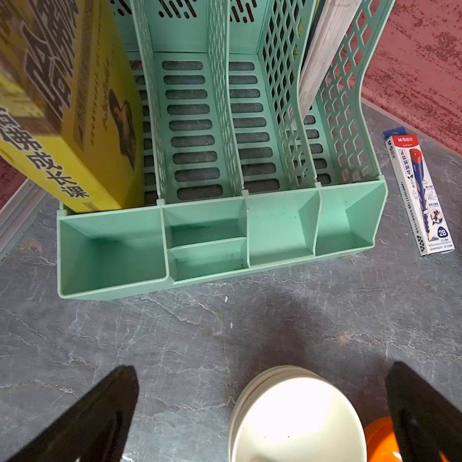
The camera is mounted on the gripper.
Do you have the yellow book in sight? yes
